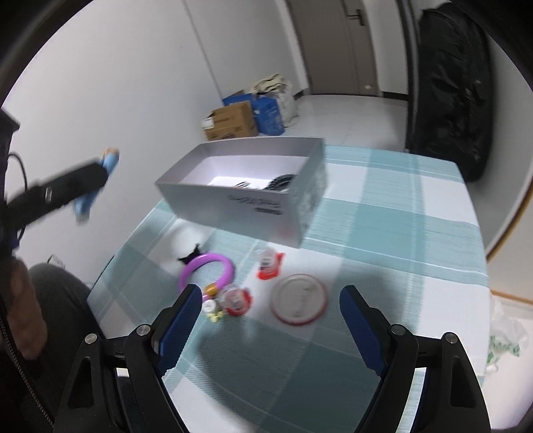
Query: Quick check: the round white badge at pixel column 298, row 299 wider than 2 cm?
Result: Yes.
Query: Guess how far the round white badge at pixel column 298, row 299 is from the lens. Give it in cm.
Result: 14.6 cm.
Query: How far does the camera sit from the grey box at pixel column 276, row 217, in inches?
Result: About 6.3 in.
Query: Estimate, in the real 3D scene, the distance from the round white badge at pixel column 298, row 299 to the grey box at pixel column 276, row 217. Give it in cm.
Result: Approximately 6.6 cm.
